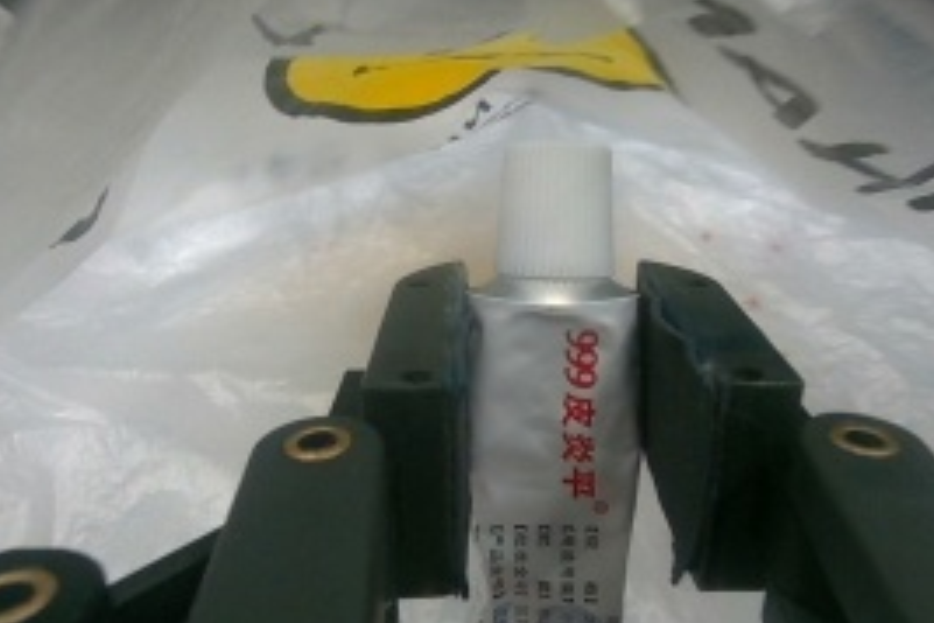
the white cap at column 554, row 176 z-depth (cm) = 11
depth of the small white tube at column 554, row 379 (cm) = 10
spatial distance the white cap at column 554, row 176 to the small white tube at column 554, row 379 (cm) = 3
